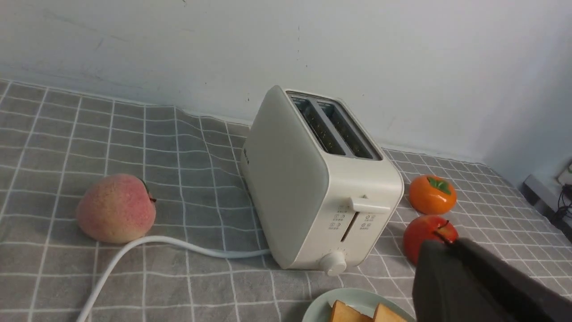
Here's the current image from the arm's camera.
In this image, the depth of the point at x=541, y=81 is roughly 925 millimetres.
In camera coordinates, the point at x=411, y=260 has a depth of 585 millimetres.
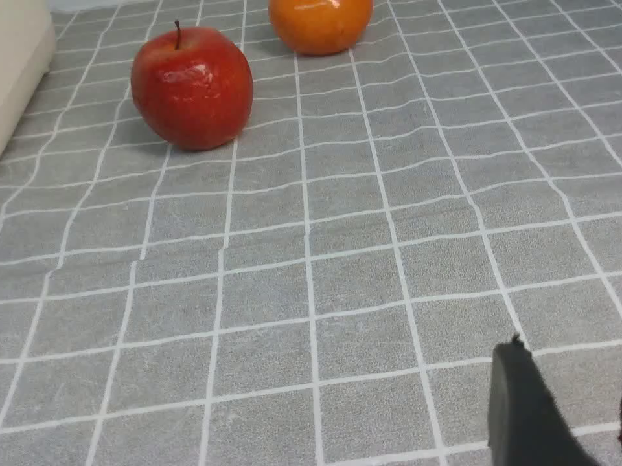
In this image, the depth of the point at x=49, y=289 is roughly 338 millimetres.
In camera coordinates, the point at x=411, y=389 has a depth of 254 millimetres.
